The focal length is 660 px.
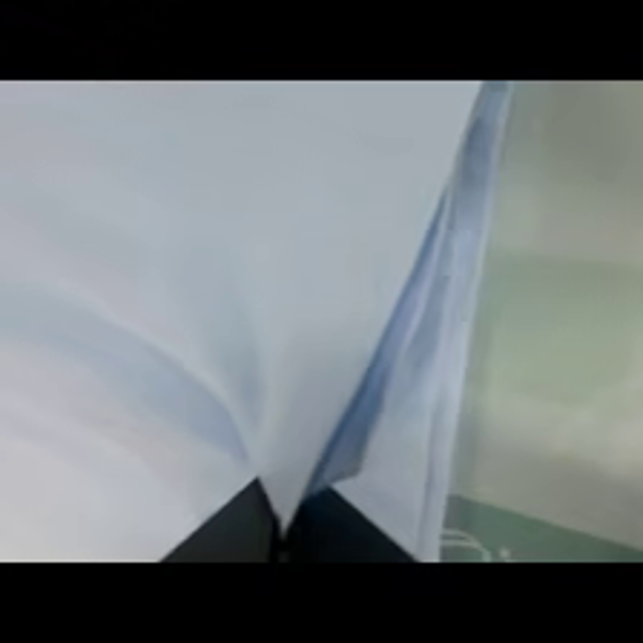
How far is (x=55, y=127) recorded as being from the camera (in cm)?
23.7

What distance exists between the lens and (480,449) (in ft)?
0.69

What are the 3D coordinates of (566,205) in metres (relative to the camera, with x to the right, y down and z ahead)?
(0.070, -0.037, 0.161)

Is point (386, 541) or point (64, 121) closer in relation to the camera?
point (386, 541)

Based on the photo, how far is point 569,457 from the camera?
194mm

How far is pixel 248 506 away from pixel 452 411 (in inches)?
3.19

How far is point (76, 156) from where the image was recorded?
239 millimetres

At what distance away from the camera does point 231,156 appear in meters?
0.21

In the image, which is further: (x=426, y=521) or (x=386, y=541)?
(x=426, y=521)

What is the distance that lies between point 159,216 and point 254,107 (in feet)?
0.18

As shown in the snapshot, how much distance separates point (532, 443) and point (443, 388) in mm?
31

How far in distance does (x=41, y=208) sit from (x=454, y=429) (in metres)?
0.18

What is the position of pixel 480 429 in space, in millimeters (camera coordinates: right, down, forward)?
(63, 22, 205)

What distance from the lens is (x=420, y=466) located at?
225mm

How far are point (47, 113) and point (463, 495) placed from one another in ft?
0.65

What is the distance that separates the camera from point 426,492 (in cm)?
22.8

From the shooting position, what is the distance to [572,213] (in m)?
0.16

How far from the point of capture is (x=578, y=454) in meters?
0.19

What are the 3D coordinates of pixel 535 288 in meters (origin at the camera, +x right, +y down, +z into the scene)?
(0.068, -0.018, 0.175)

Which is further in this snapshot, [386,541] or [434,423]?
[434,423]

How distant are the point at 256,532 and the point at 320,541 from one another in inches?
0.56
